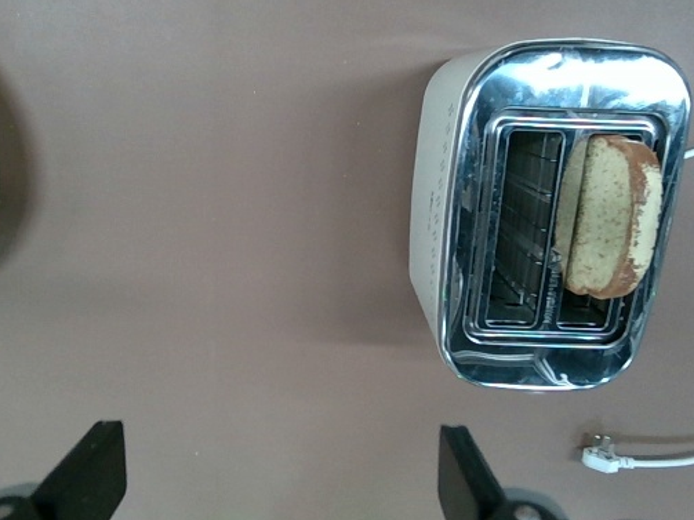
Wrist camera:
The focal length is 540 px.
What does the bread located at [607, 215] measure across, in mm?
49 mm
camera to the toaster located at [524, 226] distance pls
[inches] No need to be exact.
16 in
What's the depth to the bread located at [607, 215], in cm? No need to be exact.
33 cm
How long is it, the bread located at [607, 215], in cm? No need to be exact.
10 cm
